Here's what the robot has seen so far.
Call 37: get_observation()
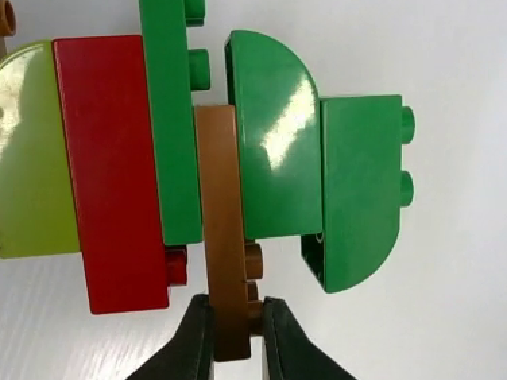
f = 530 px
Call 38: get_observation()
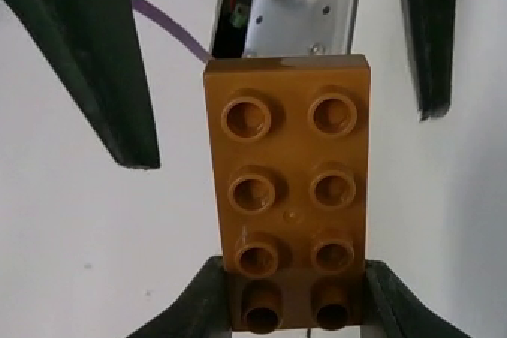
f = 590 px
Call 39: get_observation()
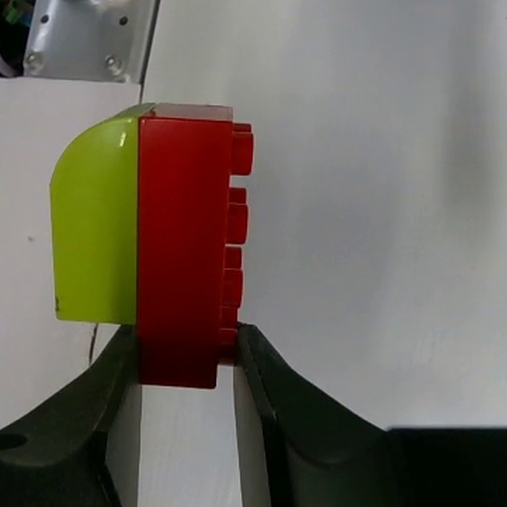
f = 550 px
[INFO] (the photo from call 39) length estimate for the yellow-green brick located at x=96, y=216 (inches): 1.8
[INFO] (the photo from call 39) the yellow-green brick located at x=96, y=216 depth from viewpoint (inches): 4.7
